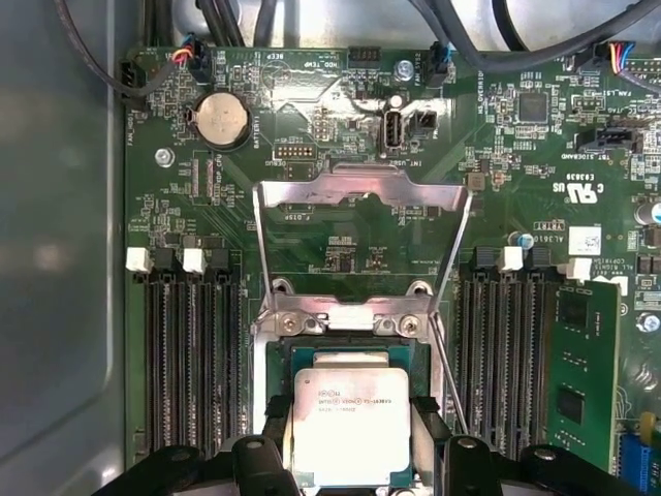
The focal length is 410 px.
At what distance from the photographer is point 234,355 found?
16.3 centimetres

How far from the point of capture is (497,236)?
164 millimetres

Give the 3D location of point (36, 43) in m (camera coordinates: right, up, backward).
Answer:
(-0.084, 0.060, -0.117)

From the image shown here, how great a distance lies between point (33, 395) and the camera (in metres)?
0.12

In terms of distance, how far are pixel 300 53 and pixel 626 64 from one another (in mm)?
131

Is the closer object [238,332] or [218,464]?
[218,464]

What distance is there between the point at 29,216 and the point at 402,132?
121 millimetres

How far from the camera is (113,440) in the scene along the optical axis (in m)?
0.16

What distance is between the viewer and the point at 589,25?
0.17m

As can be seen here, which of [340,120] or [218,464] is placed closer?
[218,464]

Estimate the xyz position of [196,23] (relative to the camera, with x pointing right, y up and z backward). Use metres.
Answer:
(-0.057, 0.099, -0.176)

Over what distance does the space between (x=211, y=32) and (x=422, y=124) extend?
9.8cm

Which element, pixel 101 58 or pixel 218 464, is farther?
pixel 101 58

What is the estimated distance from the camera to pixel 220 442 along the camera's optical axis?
16.4 cm

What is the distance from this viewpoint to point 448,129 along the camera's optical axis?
163mm

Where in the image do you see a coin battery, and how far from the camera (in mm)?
(219, 116), 156 mm

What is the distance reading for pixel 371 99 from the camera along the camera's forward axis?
0.16 metres

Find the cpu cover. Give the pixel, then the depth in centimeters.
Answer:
(356, 186), 16.2 centimeters

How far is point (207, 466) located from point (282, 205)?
0.10 meters
